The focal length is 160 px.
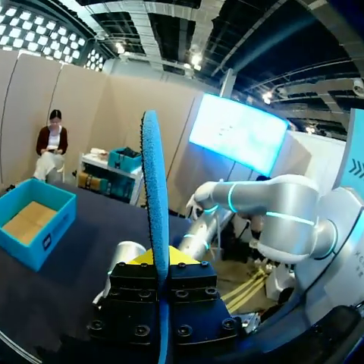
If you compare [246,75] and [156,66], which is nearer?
[246,75]

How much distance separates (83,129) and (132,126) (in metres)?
0.900

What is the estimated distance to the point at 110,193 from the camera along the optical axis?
1.768 metres

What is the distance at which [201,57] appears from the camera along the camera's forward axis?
9.545ft

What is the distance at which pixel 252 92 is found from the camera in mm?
3507

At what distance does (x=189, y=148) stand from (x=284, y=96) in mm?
3190

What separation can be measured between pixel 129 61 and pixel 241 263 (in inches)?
205.66

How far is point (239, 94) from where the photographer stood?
3565mm

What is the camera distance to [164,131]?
2.190 m

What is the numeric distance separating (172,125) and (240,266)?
2.176 metres

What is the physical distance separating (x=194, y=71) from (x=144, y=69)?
1.336m

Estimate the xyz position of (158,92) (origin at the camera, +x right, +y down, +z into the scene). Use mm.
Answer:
(-312, -1282, 2033)

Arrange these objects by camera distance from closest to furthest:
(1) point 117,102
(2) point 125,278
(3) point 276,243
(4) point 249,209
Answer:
(2) point 125,278 → (3) point 276,243 → (4) point 249,209 → (1) point 117,102

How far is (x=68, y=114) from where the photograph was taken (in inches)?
70.68

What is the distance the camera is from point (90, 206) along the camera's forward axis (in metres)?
0.798

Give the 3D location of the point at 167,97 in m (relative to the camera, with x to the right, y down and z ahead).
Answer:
(-0.182, -1.199, 2.044)

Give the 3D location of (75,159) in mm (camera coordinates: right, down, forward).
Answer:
(-1856, -410, 2352)

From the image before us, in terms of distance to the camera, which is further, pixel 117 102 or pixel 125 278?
pixel 117 102

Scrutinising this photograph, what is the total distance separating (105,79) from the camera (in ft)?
6.757

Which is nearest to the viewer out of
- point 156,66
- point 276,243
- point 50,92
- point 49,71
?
point 276,243

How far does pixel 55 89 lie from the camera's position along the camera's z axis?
138.2 cm

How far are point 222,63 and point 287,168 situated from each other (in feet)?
8.628

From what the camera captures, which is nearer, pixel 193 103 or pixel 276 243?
pixel 276 243
